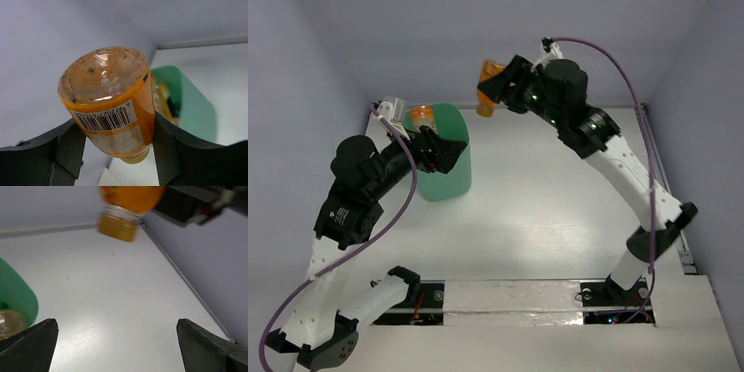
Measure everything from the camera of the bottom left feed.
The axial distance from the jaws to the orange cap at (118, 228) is 102 millimetres.
